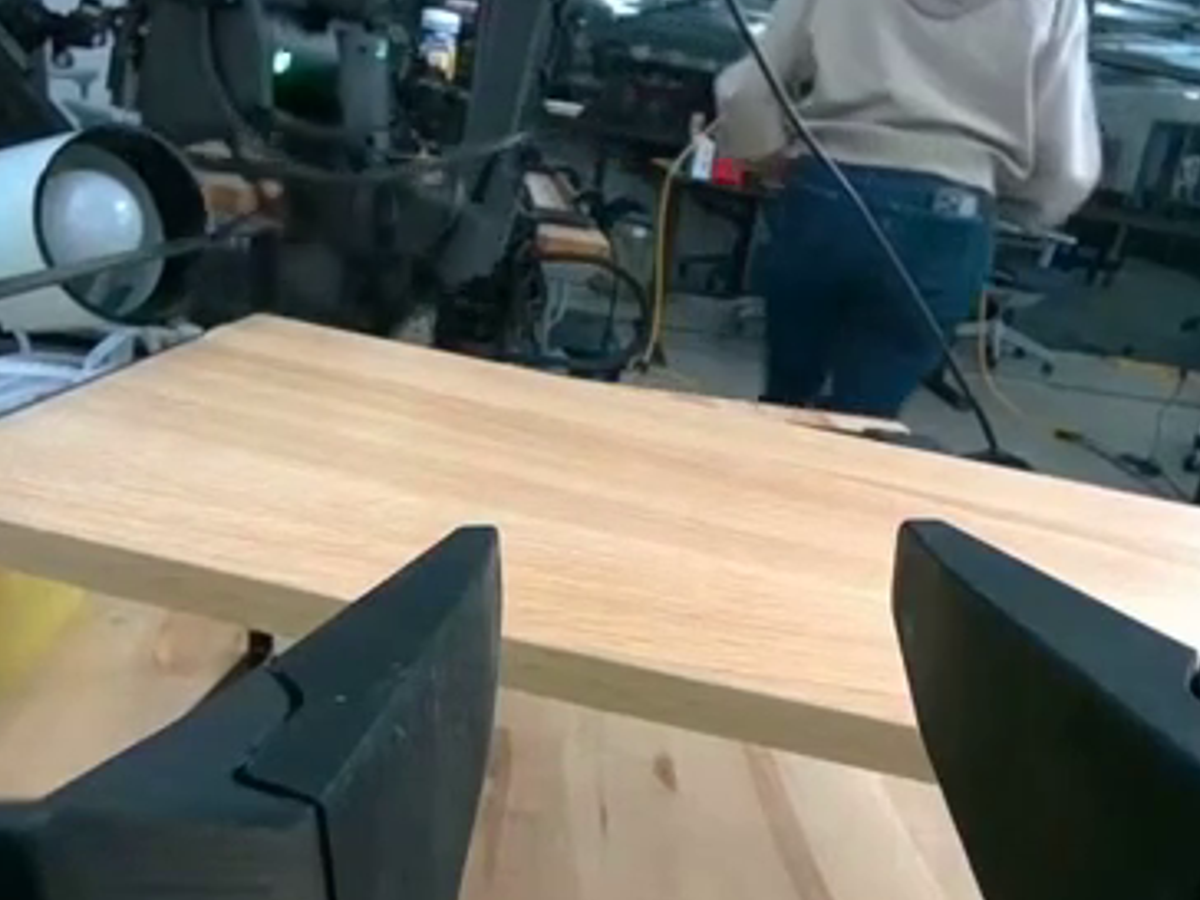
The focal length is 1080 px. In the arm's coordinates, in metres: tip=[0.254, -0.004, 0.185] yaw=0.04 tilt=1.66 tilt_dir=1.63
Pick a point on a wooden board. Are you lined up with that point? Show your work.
Wooden board: at (242, 476)
Going straight down, the gripper lands: below the picture
Offset right in the picture ≈ -0.099 m
Offset up in the picture ≈ 0.157 m
Picture right, in the arm's axes = (cos(yaw), sin(yaw)) = (cos(0.04), sin(0.04)) = (0.999, 0.040)
Picture up, in the arm's axes = (-sin(yaw), cos(yaw)) = (-0.040, 0.999)
Move = offset right × picture right + offset up × picture up = -0.099 × (0.999, 0.040) + 0.157 × (-0.040, 0.999) = (-0.105, 0.153) m
Target = tip + move = (0.254, -0.004) + (-0.105, 0.153) = (0.149, 0.149) m
Distance to move = √((-0.105)² + 0.153²) = 0.186 m
Lined up (within 0.02 m)? 0.186 ≥ 0.02, so no
